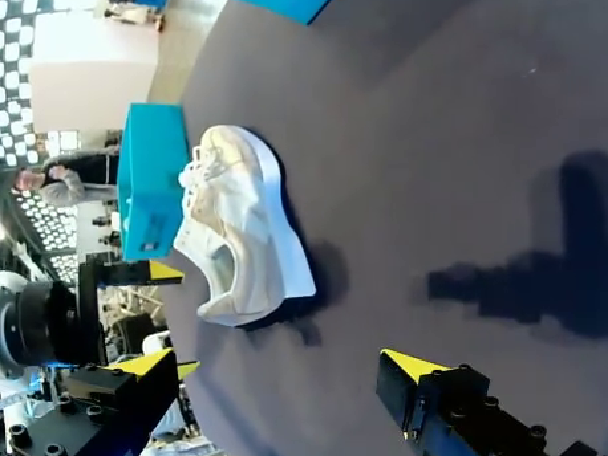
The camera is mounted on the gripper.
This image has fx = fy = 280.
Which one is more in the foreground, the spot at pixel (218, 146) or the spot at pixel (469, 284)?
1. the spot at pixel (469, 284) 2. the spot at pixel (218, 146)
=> 1. the spot at pixel (469, 284)
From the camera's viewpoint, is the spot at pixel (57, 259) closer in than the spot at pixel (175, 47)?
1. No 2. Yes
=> 1. No
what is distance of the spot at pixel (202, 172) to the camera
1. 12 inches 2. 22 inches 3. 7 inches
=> 1. 12 inches
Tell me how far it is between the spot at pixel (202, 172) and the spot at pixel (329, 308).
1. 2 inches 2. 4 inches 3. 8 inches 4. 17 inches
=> 3. 8 inches
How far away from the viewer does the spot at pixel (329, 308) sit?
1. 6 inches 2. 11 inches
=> 2. 11 inches
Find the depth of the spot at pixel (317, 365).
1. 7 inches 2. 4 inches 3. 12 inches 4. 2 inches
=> 3. 12 inches
